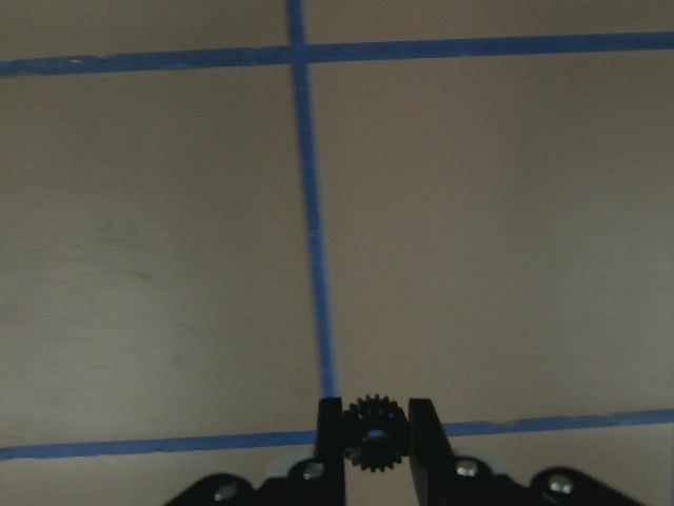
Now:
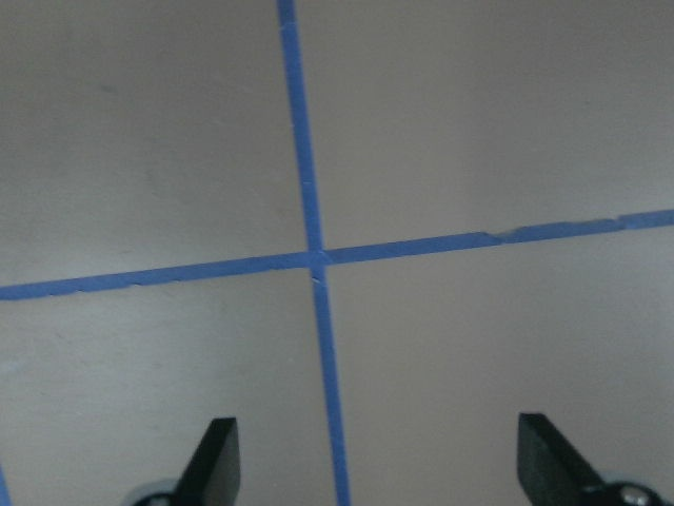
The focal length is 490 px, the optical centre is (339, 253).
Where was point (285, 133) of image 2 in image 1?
[311, 326]
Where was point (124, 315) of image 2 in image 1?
[144, 477]
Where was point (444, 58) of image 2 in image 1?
[462, 270]
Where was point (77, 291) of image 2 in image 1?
[101, 453]
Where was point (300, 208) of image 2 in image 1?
[319, 391]
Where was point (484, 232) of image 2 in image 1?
[488, 421]
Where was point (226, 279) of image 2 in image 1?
[244, 451]
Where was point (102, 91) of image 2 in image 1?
[143, 279]
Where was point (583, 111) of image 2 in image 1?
[584, 322]
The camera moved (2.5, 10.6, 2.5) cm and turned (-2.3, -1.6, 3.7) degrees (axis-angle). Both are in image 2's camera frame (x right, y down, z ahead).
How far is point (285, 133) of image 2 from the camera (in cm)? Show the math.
In image 1: (311, 326)
Lens distortion: small
With the camera's turn undone = (311, 326) rotated by (2.3, 1.6, -3.7) degrees = (329, 307)
Parallax in y = 307 - 133 = 174 px
Pixels from centre = 307 - 253 = 54 px
Depth = (focal length * move down - pixels from centre * move ahead) / parallax = (490 * 10.6 - 54 * 2.5) / 174 = (5194 - 135) / 174 = 5059 / 174 = 29.1 cm
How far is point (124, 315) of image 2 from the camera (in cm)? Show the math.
In image 1: (144, 477)
Lens distortion: small
With the camera's turn undone = (144, 477) rotated by (2.3, 1.6, -3.7) degrees = (177, 463)
Parallax in y = 463 - 315 = 148 px
Pixels from centre = 463 - 253 = 210 px
Depth = (focal length * move down - pixels from centre * move ahead) / parallax = (490 * 10.6 - 210 * 2.5) / 148 = (5194 - 525) / 148 = 4669 / 148 = 31.5 cm
